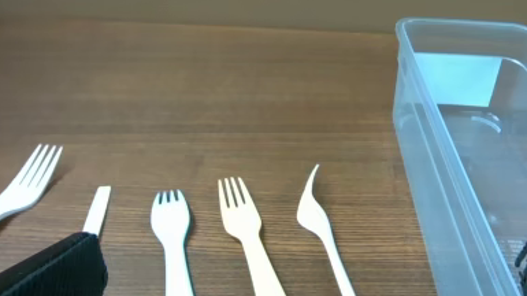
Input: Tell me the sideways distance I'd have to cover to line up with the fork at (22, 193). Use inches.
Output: left 8.7
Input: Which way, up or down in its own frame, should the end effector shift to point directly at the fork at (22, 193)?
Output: down
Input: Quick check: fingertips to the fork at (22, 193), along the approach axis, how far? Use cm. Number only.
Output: 19.4
